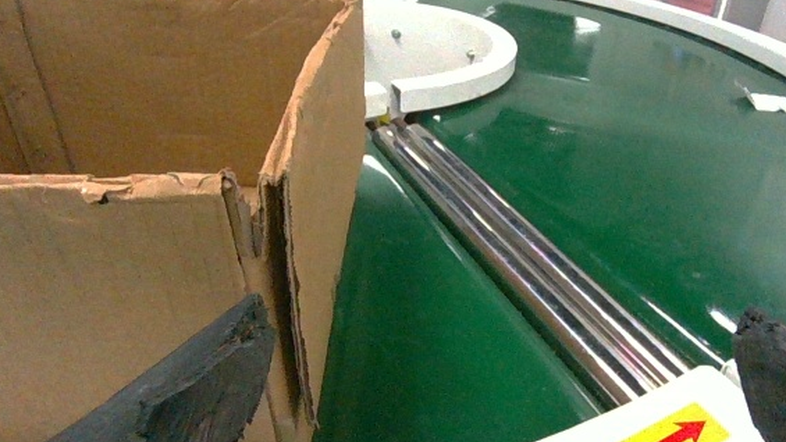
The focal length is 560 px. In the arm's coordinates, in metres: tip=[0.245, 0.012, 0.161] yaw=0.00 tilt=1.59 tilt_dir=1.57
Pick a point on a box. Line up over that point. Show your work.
Box: pixel (150, 263)
Where the gripper would land: below the picture
Offset right in the picture ≈ -0.107 m
Offset up in the picture ≈ 0.074 m
Picture right, in the arm's axes = (cos(yaw), sin(yaw)) = (cos(0.00), sin(0.00)) = (1.000, 0.000)
Picture up, in the arm's axes = (-sin(yaw), cos(yaw)) = (0.000, 1.000)
Move = offset right × picture right + offset up × picture up = -0.107 × (1.000, 0.000) + 0.074 × (0.000, 1.000) = (-0.107, 0.074) m
Goal = tip + move = (0.245, 0.012) + (-0.107, 0.074) = (0.138, 0.086) m
Distance to move = √((-0.107)² + 0.074²) = 0.130 m
Lined up to begin with (within 0.02 m)? 0.130 ≥ 0.02, so no
